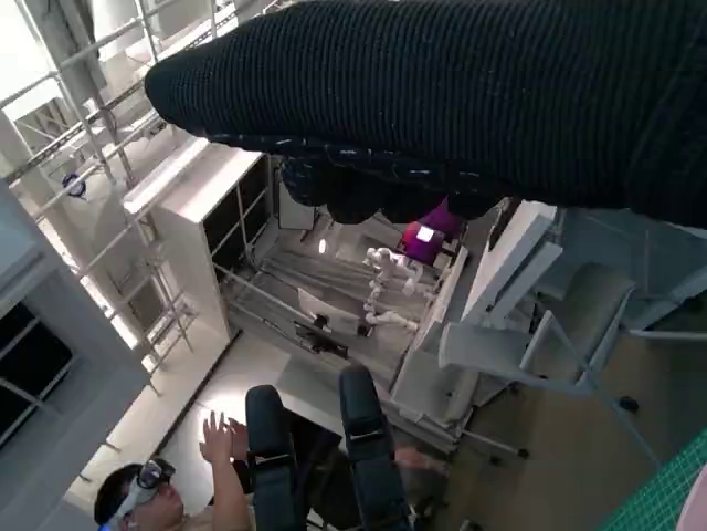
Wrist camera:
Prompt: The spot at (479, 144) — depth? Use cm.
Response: 7.2 centimetres from the camera.

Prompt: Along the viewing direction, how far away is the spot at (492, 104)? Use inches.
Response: It's roughly 2.7 inches from the lens.

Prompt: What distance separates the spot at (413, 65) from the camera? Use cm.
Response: 7.2 centimetres, roughly.

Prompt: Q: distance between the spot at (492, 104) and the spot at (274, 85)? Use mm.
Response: They're about 38 millimetres apart.

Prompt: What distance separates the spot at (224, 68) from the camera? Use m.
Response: About 0.083 metres from the camera.

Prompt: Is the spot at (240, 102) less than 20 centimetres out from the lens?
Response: Yes

